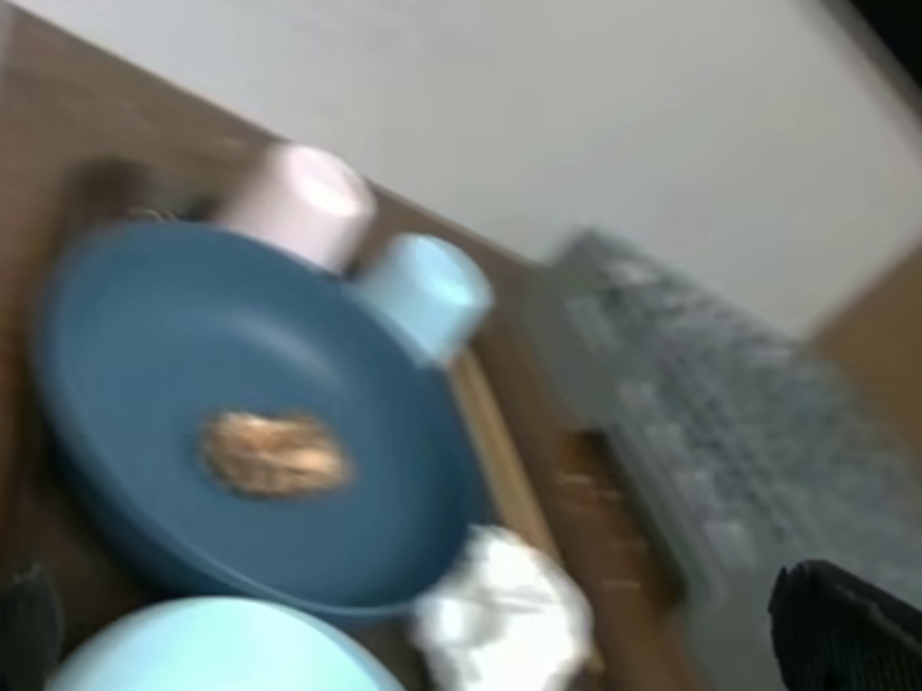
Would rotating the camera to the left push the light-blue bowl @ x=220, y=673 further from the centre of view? No.
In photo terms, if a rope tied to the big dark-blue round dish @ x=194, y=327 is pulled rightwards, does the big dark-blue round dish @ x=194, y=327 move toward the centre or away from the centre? Toward the centre.
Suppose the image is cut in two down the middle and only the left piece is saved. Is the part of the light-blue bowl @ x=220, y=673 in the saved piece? Yes.
